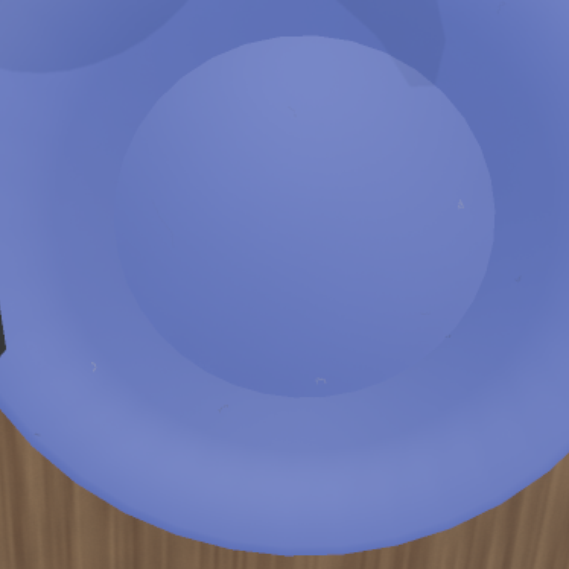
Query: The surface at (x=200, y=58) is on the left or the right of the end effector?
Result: My answer: left.
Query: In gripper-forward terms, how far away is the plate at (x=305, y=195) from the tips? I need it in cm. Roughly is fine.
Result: 7 centimetres ahead.
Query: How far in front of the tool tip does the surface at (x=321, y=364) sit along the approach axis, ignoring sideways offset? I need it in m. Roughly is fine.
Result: Roughly 0.07 metres ahead of the tips.
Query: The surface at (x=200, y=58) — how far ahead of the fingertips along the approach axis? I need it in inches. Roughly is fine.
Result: Looks like 3 inches.
